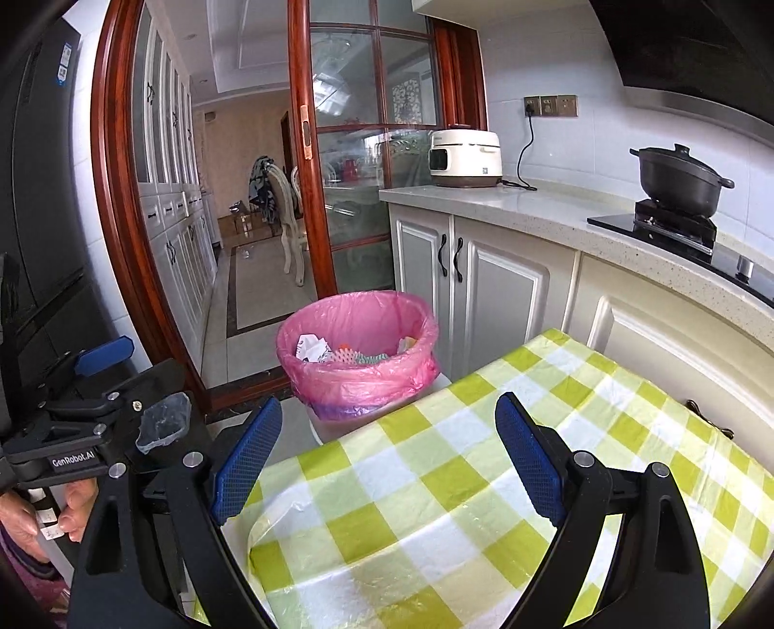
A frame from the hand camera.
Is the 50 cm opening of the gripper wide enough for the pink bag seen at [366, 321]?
yes
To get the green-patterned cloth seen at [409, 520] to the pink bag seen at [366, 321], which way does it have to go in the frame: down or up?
up
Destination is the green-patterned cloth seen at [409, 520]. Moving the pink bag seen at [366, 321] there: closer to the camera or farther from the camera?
closer
